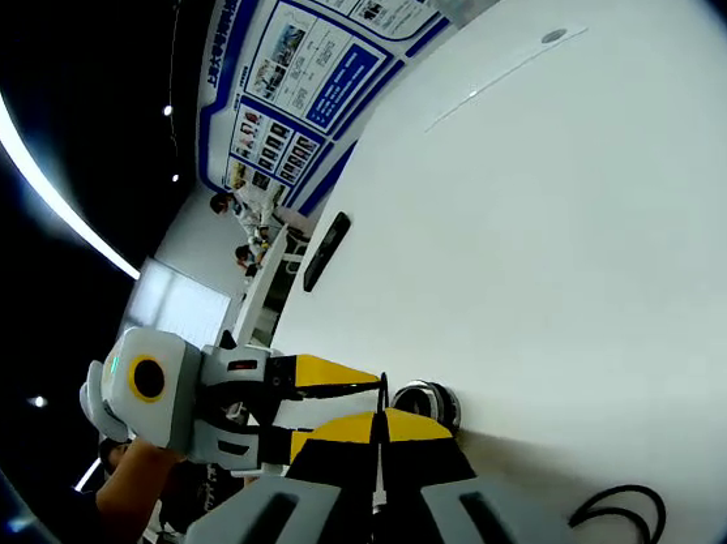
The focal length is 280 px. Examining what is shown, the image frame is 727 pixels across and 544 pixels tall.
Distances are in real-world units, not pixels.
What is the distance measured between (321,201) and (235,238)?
148.7cm

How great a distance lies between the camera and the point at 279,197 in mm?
3514

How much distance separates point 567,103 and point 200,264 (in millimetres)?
4255

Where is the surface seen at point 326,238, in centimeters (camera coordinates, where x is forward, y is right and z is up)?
(51.9, -7.0, 6.4)

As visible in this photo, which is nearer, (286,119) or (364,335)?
(364,335)

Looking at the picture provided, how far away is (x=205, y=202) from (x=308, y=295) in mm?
4171

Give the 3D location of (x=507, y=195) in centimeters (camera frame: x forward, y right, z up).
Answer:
(17.2, 10.1, 5.6)

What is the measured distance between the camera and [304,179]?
3085 millimetres

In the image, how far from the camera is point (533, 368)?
0.347ft

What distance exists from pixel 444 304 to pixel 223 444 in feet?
0.57

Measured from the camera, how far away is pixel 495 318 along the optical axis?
0.460 feet

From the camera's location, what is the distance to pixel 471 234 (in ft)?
0.63

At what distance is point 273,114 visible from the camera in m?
2.29

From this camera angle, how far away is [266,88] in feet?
6.61

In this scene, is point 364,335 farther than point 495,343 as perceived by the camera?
Yes

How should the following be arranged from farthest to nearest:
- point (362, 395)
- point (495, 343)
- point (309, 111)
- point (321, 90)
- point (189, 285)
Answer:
point (189, 285) → point (309, 111) → point (321, 90) → point (362, 395) → point (495, 343)

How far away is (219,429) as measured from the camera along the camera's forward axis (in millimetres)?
134

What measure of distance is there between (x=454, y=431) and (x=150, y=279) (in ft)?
14.62

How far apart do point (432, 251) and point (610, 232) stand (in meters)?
0.15

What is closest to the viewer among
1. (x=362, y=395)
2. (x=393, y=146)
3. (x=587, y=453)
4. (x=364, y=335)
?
(x=587, y=453)

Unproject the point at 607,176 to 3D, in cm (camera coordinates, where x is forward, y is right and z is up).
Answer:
(10.1, 13.3, 5.5)

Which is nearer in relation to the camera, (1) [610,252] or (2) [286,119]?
(1) [610,252]

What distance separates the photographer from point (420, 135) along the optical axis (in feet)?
1.28
